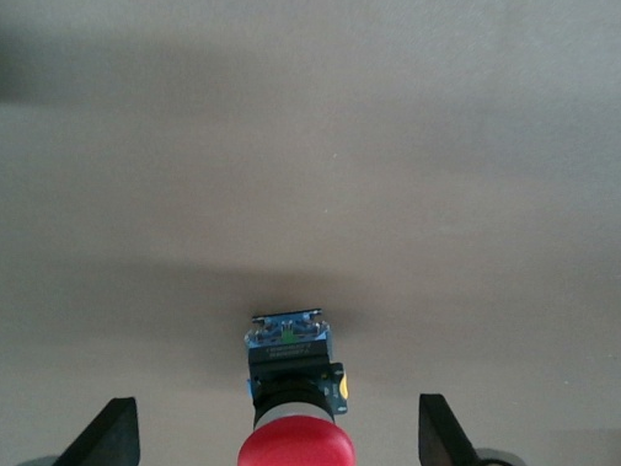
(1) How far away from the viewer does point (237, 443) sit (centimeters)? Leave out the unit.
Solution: 24
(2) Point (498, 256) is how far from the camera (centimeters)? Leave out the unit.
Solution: 22
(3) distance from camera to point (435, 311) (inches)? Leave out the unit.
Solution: 9
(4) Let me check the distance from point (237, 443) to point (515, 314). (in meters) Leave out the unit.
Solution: 0.15
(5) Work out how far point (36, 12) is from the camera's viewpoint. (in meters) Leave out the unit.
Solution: 0.17
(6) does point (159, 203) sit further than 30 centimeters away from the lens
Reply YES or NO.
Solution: NO.
